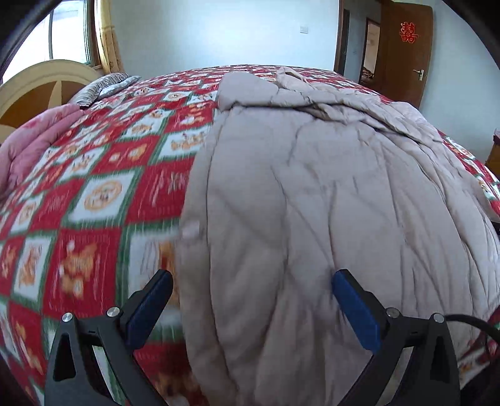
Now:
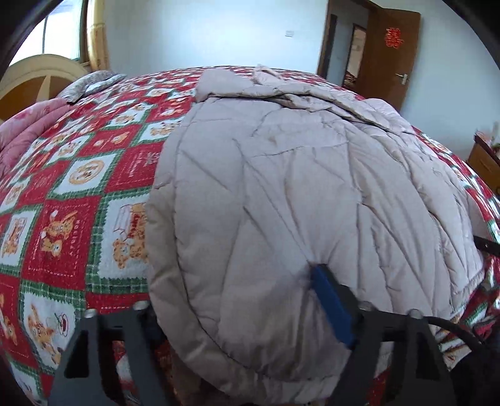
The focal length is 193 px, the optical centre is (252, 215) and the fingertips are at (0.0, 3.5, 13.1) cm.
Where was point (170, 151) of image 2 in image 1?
[198, 181]
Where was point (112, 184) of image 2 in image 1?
[132, 212]
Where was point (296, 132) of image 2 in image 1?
[335, 156]
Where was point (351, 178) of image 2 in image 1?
[394, 213]
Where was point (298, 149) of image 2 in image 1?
[340, 180]
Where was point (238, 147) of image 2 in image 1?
[275, 176]
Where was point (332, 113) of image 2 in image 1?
[366, 125]
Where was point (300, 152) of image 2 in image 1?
[341, 185]
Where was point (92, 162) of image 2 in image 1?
[108, 182]
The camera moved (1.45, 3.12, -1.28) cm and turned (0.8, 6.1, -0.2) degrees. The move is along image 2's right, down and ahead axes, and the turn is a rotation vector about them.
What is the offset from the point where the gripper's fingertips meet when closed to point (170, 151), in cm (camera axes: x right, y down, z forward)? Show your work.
Same point in image 1: (198, 181)
Lens distortion: too large to triangulate
Estimated depth ~ 13.9 cm
Right of the camera ~ -6.5 cm
Down from the camera ~ -5.1 cm
From the fingertips = (right, down, depth) - fingertips = (-6.5, -5.1, 13.9) - (0.0, 3.5, 13.1) = (-6.5, -8.6, 0.8) cm
Is that point where the fingertips would close? no
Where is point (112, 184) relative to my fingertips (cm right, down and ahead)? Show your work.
Same point in image 1: (132, 212)
Lens distortion: too large to triangulate
Estimated depth ~ 16.5 cm
Right of the camera ~ -15.0 cm
Down from the camera ~ -3.3 cm
From the fingertips = (right, down, depth) - fingertips = (-15.0, -3.3, 16.5) - (0.0, 3.5, 13.1) = (-15.0, -6.8, 3.4) cm
Is that point where the fingertips would close? no
